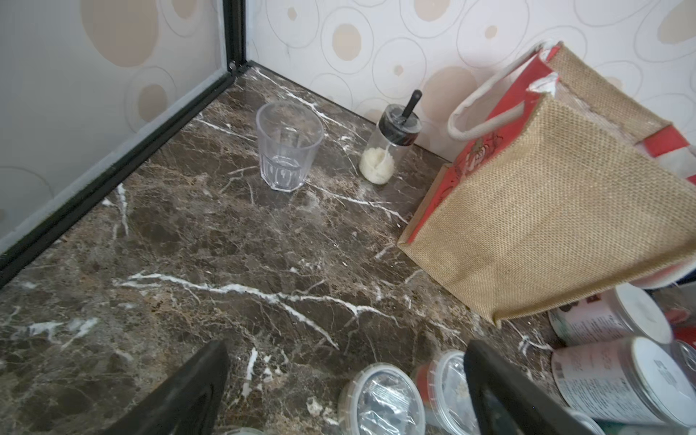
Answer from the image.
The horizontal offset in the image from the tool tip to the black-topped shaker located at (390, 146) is 68 millimeters right.
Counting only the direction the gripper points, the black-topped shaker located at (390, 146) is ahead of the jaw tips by 311 millimeters.
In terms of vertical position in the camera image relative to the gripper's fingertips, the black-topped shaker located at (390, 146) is further up.
